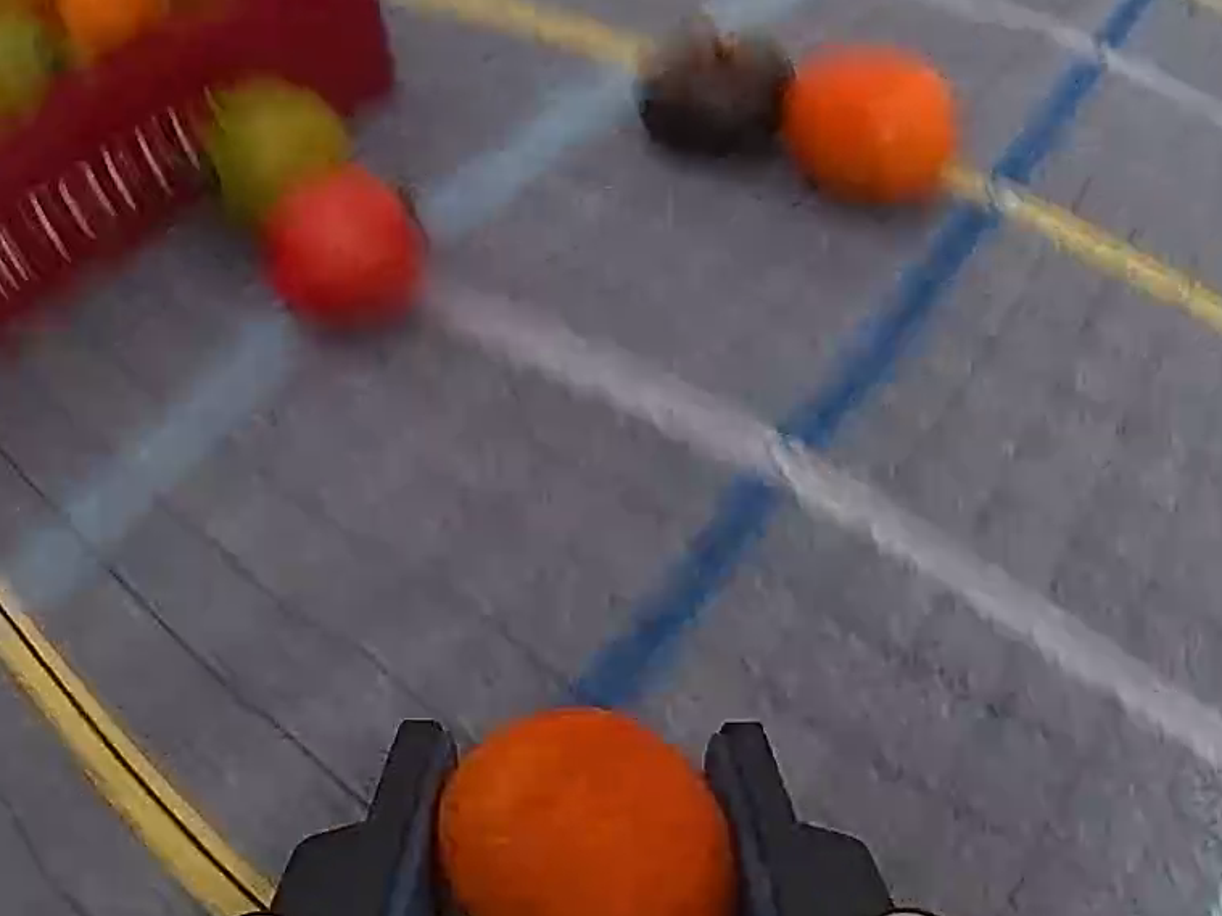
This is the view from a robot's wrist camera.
1. With a horizontal ruler's zero at the left edge of the photo, which has the larger reading, the orange fruit at (590, 876) or the green fruit at (277, 134)?
the orange fruit
2. When the red fruit at (340, 235) is pulled away from the orange fruit at (590, 876), which side of the red fruit at (340, 235) goes last, right or left?
right
3. Which fits the blank to make this false, farther from or closer to: 'the red fruit at (340, 235) is ___ the camera than the orange fruit at (590, 876)'?
closer to
4. Which side of centre would the green fruit at (277, 134) appear on in a copy of this photo wrongly mirrored left-to-right twice, left or right?
left
5. With columns numbered from the right edge, is the column shift that would bring the red fruit at (340, 235) to the centre positive or negative?
negative
6. Reading the picture upward from its lower edge, which comes last, the orange fruit at (590, 876) or the green fruit at (277, 134)?
the green fruit
